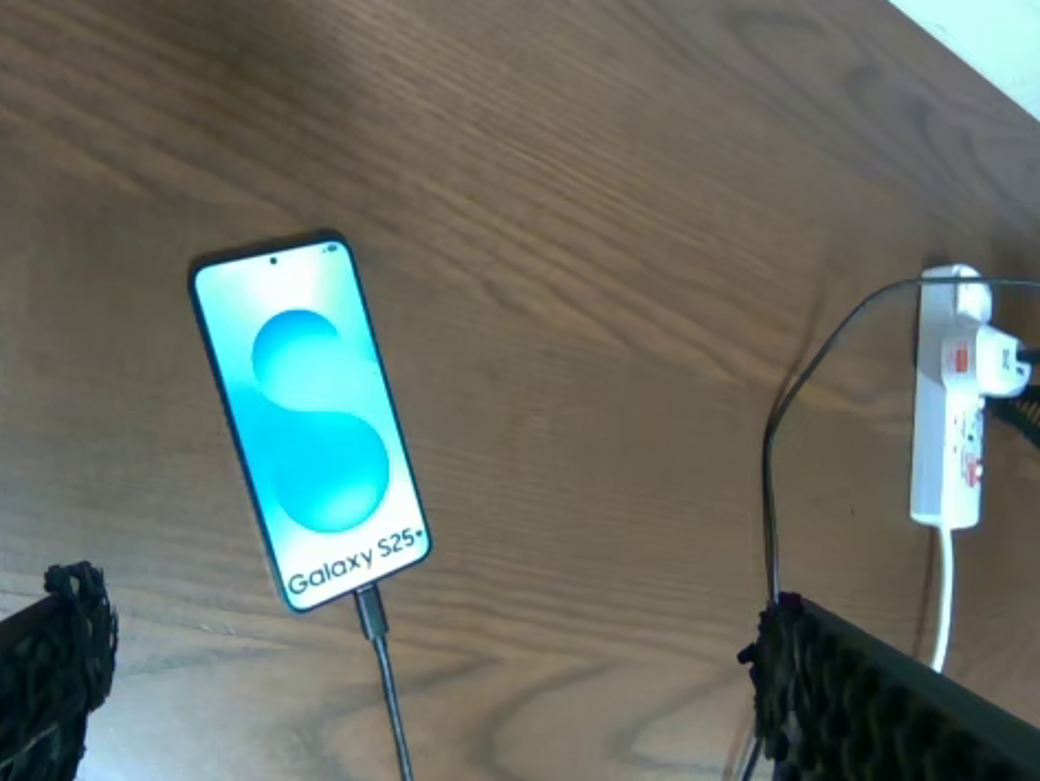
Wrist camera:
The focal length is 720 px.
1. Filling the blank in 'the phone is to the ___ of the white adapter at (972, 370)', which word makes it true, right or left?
left
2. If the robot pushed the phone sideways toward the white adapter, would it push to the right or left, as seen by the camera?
right
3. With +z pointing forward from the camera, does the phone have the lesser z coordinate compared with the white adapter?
yes
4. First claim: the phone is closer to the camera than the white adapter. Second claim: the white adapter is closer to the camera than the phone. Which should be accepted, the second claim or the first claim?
the first claim
